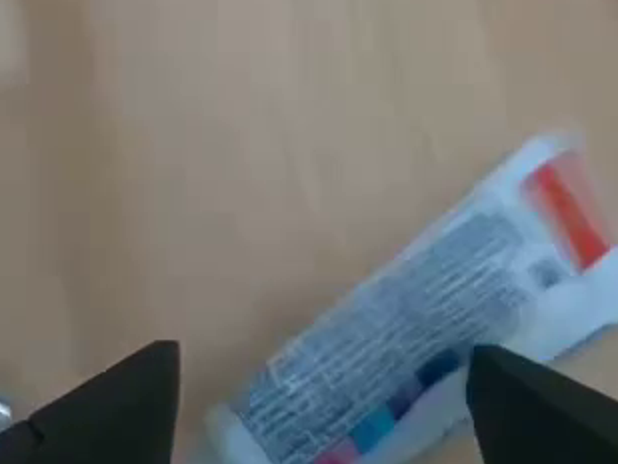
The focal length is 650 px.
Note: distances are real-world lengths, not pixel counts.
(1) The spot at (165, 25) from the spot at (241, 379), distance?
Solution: Straight line: 72 mm.
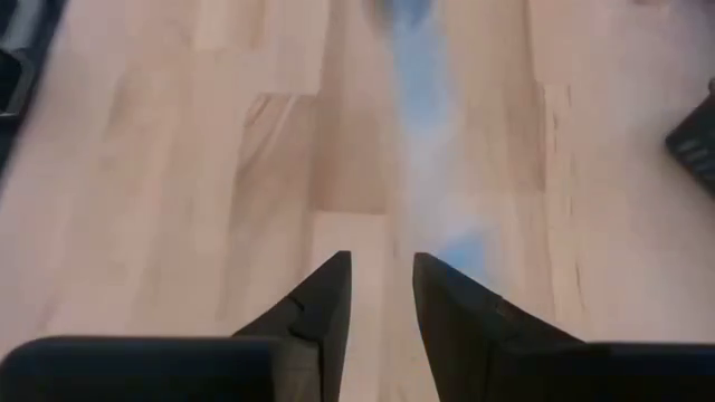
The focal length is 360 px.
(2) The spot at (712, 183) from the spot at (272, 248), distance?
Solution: Straight line: 249 mm.
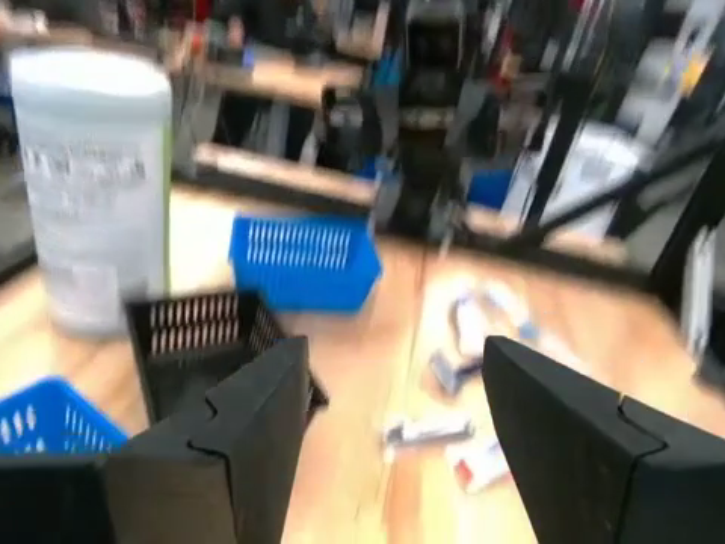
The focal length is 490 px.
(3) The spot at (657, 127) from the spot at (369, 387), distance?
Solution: Straight line: 3450 mm.
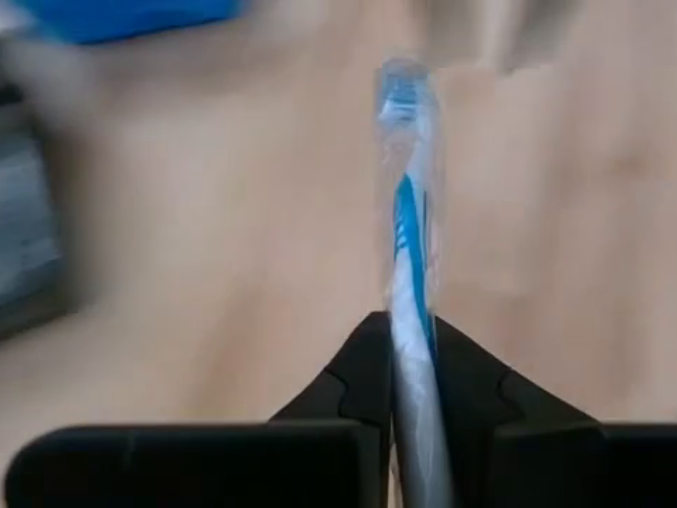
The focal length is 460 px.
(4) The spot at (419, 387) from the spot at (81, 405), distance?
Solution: Straight line: 190 mm.
